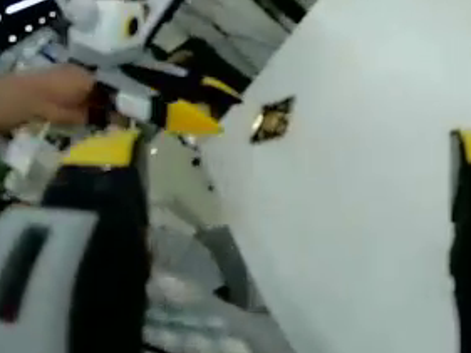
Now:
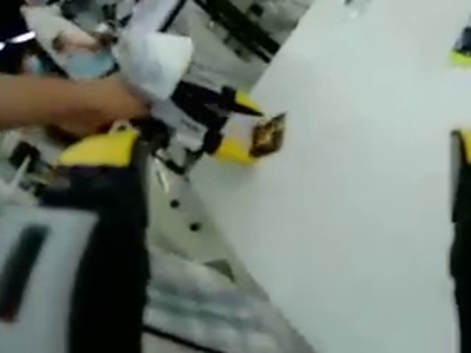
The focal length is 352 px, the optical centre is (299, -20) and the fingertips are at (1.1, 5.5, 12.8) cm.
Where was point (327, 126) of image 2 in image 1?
[339, 113]
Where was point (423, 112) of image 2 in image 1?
[442, 111]
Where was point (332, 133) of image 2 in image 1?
[344, 121]
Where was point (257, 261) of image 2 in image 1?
[257, 249]
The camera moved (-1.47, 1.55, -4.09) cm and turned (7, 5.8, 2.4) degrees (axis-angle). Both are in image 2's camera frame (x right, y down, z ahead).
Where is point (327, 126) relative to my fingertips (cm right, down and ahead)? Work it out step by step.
In image 1: (339, 113)
Lens distortion: large, but it mostly cancels out here
With the camera's turn undone = (339, 113) rotated by (-7, -5.8, -2.4) degrees = (311, 162)
Disparity in y = 162 − 126 = 36 px
Pixels from centre = 162 − (-20) = 182 px
Depth = (focal length × move down − pixels from centre × move ahead) ÷ disparity = (352 × 1.55 − 182 × (-4.09)) ÷ 36 = (545.6 − (-744.38)) ÷ 36 = 1289.98 ÷ 36 = 35.8 cm
Right of the camera ≈ 3.1 cm
Down from the camera ≈ 15.9 cm
From the fingertips = (right, down, depth) − fingertips = (3.1, 15.9, 35.8) − (1.1, 5.5, 12.8) = (2.0, 10.4, 23.0) cm
Between the fingers? no
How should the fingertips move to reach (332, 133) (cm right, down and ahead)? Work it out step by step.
In image 1: (344, 121)
Lens distortion: large, but it mostly cancels out here
With the camera's turn undone = (344, 121) rotated by (-7, -5.8, -2.4) degrees = (317, 171)
Disparity in y = 171 − 133 = 38 px
Pixels from centre = 171 − (-20) = 191 px
Depth = (focal length × move down − pixels from centre × move ahead) ÷ disparity = (352 × 1.55 − 191 × (-4.09)) ÷ 38 = (545.6 − (-781.19)) ÷ 38 = 1326.79 ÷ 38 = 34.9 cm
Right of the camera ≈ 3.5 cm
Down from the camera ≈ 16.4 cm
From the fingertips = (right, down, depth) − fingertips = (3.5, 16.4, 34.9) − (1.1, 5.5, 12.8) = (2.4, 10.9, 22.1) cm
Between the fingers? no
